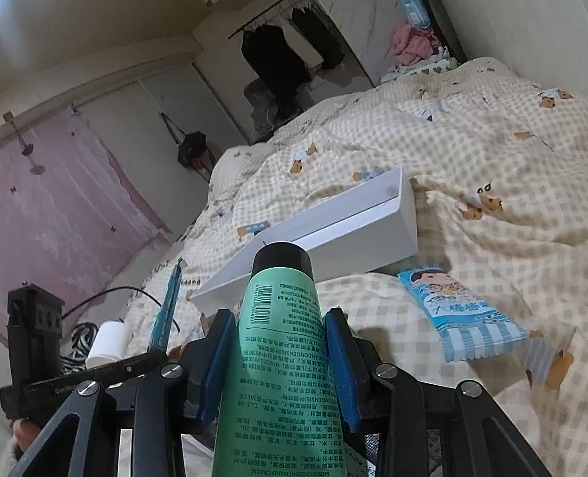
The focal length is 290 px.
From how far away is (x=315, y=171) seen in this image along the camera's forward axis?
1.802 ft

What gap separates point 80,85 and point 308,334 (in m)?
2.210

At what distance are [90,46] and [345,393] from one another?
8.094 feet

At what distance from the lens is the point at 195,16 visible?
6.754 ft

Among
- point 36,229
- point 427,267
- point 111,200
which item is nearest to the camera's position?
point 427,267

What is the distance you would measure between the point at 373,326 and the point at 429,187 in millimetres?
247

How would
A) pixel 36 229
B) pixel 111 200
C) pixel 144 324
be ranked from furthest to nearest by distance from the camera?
pixel 111 200, pixel 36 229, pixel 144 324

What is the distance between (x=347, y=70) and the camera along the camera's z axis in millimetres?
2275

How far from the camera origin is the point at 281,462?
63 millimetres

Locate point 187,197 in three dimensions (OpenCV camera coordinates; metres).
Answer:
(-0.853, -0.329, 2.196)

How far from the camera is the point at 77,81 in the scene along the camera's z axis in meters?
1.341

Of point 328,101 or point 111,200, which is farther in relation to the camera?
point 111,200

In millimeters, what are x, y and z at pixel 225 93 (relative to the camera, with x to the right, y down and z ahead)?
(-723, -1568, 2765)

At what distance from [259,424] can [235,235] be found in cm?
53.2

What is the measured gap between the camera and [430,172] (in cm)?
35.4

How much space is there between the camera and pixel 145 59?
6.083 ft

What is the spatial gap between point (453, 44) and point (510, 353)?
1709 millimetres

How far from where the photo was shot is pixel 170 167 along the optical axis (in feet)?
6.956

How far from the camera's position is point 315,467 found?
6.3 centimetres

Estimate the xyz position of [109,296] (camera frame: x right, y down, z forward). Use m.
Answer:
(-1.113, 0.350, 1.465)

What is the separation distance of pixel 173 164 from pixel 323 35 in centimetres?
160.0

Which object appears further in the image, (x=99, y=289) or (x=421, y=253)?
(x=99, y=289)

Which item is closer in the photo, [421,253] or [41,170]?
[421,253]
